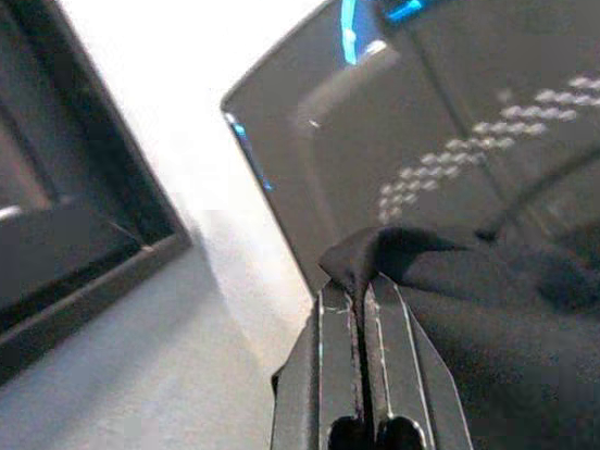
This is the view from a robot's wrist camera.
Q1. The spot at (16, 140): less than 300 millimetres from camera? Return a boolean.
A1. False

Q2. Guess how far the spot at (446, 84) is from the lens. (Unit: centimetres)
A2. 34 centimetres.

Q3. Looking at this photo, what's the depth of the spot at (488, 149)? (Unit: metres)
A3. 0.35 metres.

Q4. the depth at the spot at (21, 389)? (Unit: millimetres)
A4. 302 millimetres.

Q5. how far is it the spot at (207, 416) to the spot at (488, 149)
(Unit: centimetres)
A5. 38 centimetres.

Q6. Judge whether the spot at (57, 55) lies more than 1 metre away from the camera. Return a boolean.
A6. False

